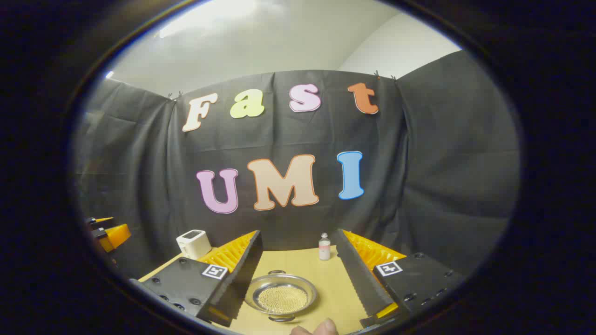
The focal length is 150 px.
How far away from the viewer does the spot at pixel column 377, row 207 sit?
0.879m.
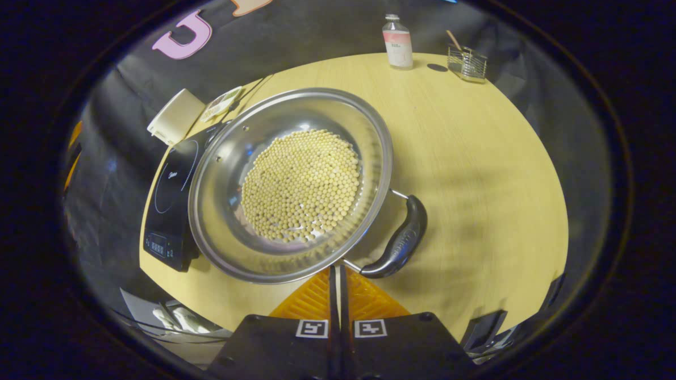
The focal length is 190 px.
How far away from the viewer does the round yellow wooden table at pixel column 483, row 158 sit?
0.206m.
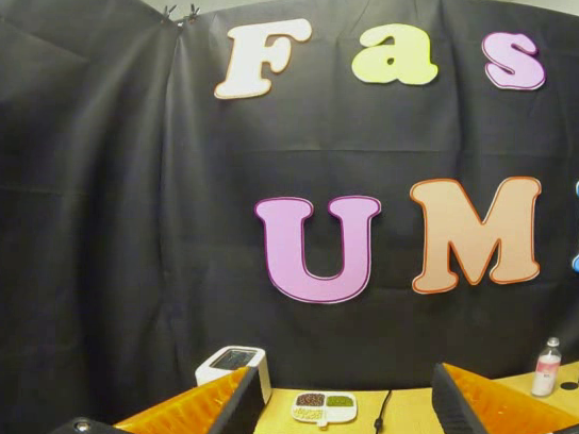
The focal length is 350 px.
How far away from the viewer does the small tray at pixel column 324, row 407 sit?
0.715m.
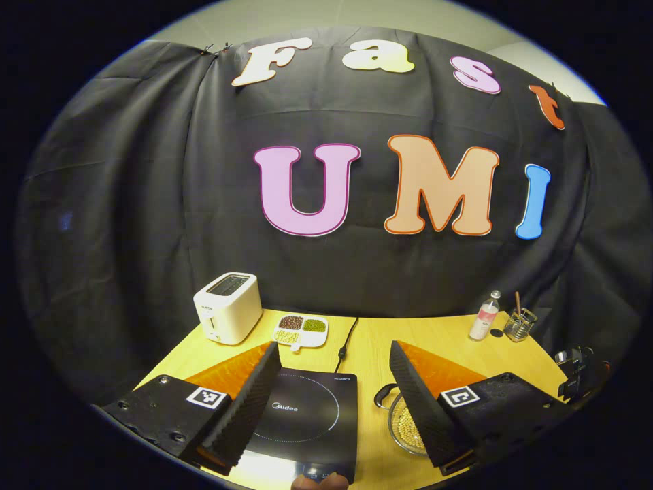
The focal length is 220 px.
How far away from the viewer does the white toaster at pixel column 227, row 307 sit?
0.485m.
